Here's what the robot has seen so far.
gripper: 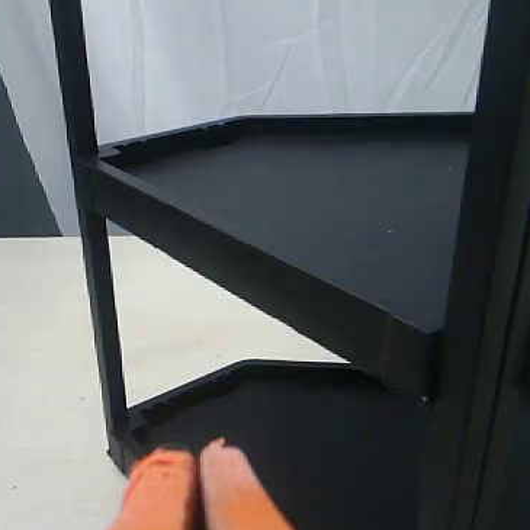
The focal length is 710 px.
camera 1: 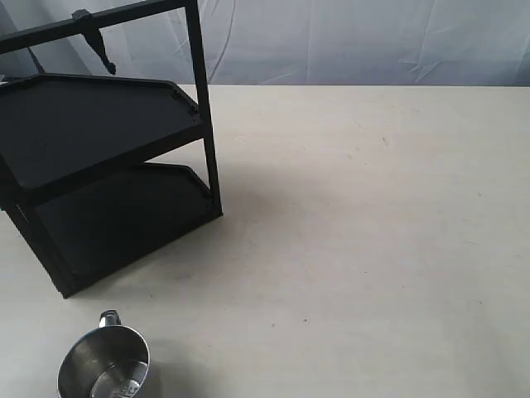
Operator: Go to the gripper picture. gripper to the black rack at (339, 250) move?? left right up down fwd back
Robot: 49 mm to the right, 3 mm up, 136 mm forward
